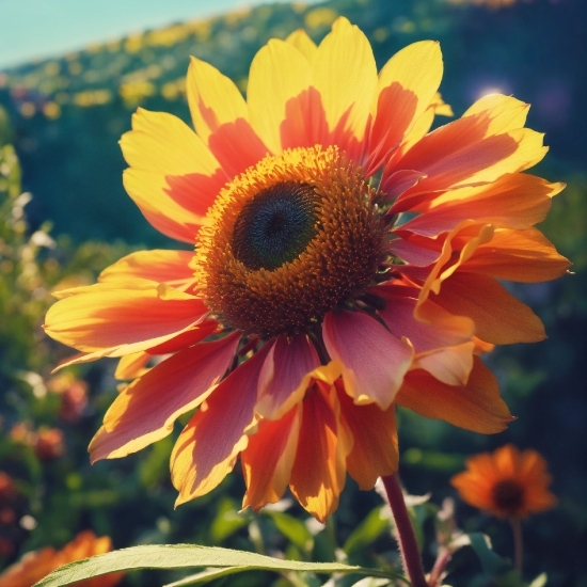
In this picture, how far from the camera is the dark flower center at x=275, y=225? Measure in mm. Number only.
246
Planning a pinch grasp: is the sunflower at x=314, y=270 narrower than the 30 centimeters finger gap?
yes
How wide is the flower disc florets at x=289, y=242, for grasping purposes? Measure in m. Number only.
0.050
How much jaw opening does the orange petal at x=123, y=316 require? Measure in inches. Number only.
0.7
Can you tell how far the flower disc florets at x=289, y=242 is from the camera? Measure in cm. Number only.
24.7
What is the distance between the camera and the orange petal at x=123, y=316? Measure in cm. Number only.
24.6
